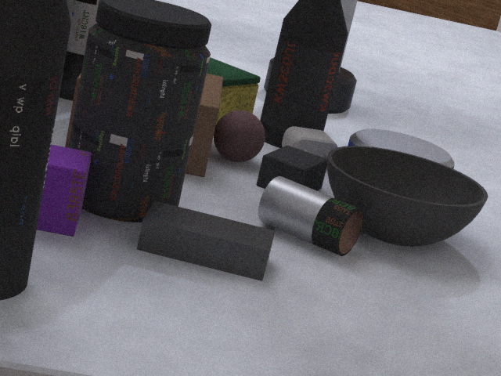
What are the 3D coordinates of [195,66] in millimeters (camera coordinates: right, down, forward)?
(-33, -73, 660)

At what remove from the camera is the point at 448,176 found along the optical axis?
80.1 centimetres

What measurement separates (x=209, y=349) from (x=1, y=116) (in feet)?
0.499

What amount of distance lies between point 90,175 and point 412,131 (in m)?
0.475

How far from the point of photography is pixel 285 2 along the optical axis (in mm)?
1674

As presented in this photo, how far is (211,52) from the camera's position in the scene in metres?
1.212

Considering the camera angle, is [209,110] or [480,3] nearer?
[209,110]

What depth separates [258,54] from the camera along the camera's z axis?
1.260 meters

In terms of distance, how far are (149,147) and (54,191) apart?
0.066m

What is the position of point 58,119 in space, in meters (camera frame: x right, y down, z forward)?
(-0.149, -0.053, 0.853)

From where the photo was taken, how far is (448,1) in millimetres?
3503

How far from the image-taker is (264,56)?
1259 millimetres

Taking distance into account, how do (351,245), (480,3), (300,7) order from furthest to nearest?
(480,3), (300,7), (351,245)

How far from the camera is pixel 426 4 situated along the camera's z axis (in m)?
3.572

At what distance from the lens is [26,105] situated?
0.512m

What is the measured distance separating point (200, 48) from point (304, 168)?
155 mm

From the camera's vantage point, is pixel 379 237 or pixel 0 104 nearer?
pixel 0 104
